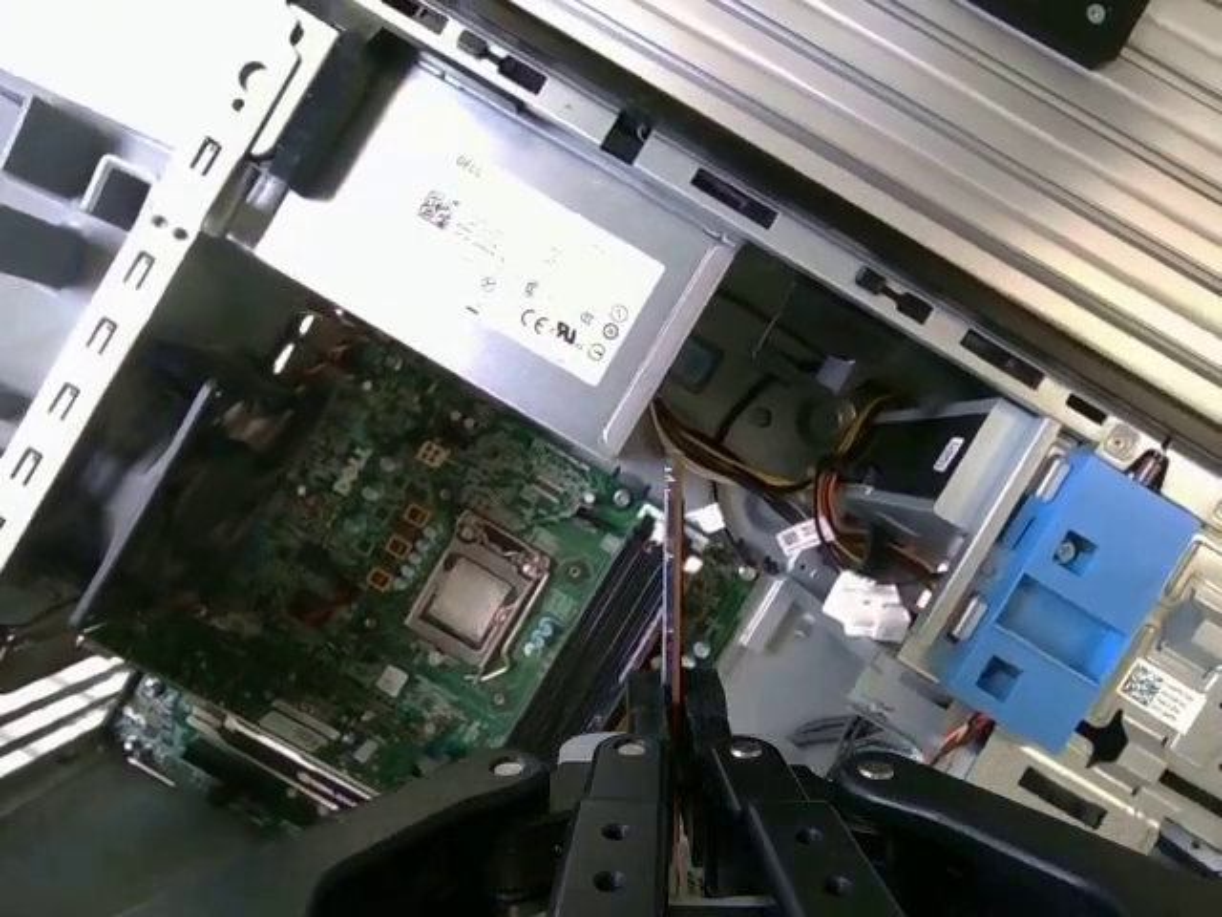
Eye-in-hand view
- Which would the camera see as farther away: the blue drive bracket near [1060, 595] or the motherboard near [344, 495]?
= motherboard
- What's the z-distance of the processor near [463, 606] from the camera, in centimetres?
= 37.3
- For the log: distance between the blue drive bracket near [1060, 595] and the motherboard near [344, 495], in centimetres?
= 31.0
